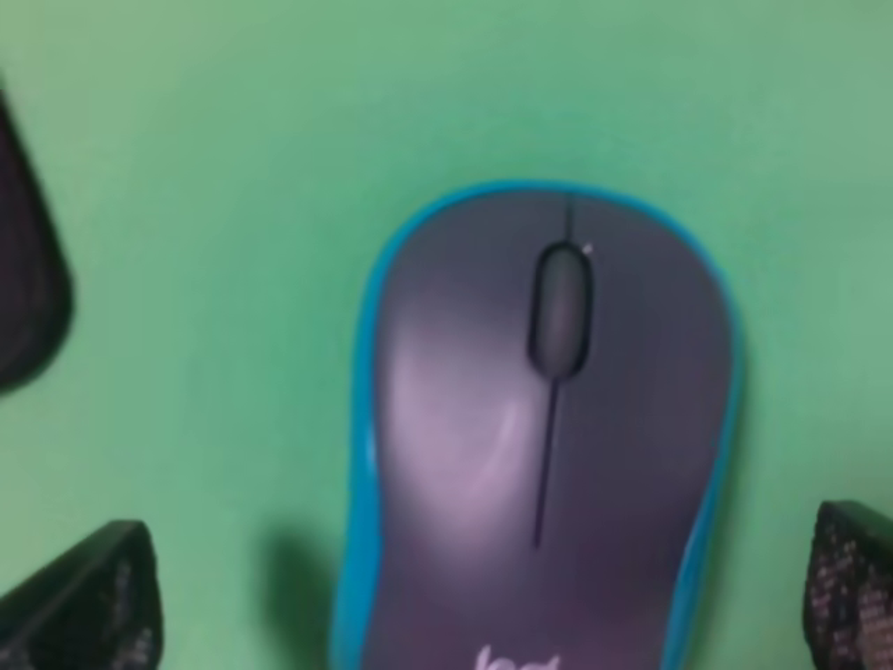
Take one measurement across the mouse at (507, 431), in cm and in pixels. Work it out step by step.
Physical size ≈ 5.6 cm
Edges: (353, 418), (729, 451)
Apparent size = sqrt((729 - 353)^2 + (451 - 418)^2) = 377 px
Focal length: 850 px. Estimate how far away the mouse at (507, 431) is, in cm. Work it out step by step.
Distance from the camera = focal length * physical size / apparent size = 850 * 5.6 / 377 = 12.6 cm
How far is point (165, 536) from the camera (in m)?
0.158
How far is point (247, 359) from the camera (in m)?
0.154
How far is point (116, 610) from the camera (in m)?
0.111
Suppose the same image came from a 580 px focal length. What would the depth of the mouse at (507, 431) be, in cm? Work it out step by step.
Distance from the camera = focal length * physical size / apparent size = 580 * 5.6 / 377 = 8.6 cm
